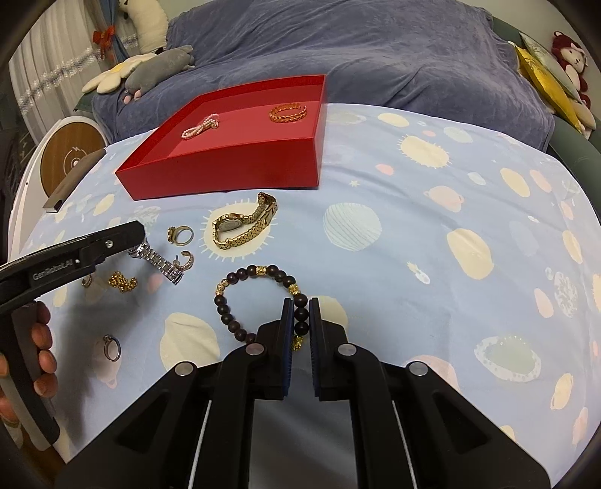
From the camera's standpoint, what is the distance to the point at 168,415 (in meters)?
0.042

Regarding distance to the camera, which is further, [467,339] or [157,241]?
[157,241]

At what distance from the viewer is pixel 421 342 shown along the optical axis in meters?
0.118

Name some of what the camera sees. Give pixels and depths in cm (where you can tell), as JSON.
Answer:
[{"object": "bead bracelet", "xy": [259, 301]}, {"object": "worktop", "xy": [413, 233], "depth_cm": 16.5}, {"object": "red box", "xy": [233, 166], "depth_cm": 18.9}]

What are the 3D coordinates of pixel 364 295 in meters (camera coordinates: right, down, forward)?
(0.041, 0.033, 0.143)

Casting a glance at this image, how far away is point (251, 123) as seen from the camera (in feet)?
1.027

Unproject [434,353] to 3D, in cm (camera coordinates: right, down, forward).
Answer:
(8.2, 6.6, 11.2)

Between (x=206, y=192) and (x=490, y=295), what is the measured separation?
27.3 cm

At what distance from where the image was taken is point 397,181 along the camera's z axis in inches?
7.97

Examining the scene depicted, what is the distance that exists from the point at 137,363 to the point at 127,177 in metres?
0.203

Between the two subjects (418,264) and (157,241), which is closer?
(418,264)

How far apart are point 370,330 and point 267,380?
84mm

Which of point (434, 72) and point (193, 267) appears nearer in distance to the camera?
point (193, 267)

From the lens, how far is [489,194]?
0.183m

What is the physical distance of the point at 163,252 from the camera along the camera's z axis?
18.2 centimetres

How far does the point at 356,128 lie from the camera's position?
0.886 ft

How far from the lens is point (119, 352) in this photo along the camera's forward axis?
0.127 metres

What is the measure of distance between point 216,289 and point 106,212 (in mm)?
240
